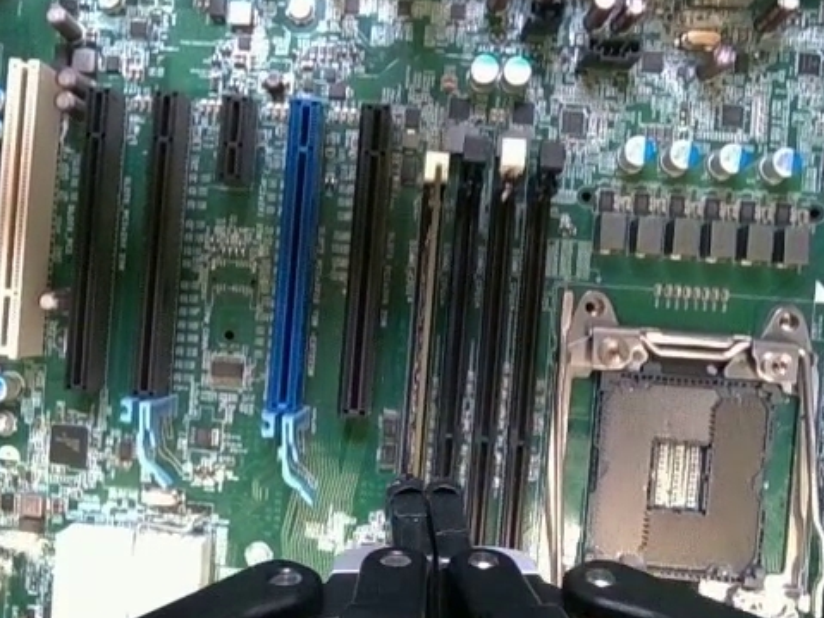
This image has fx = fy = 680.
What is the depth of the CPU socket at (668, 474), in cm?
19.5
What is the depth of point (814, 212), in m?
0.19
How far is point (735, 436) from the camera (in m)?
0.19
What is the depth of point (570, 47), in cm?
19.8
